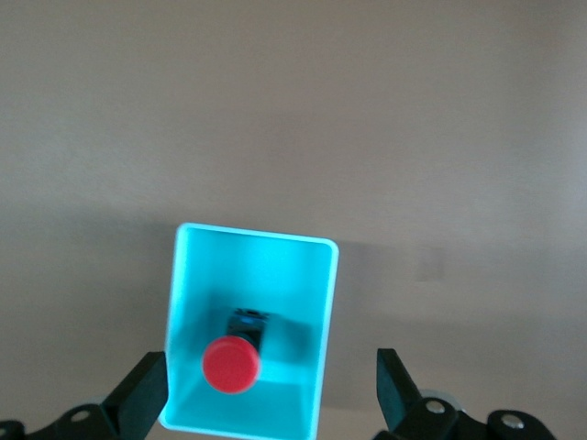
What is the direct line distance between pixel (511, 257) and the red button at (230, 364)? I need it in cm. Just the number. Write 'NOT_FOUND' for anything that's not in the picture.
24.5

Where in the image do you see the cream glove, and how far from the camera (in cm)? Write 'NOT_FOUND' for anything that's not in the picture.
NOT_FOUND

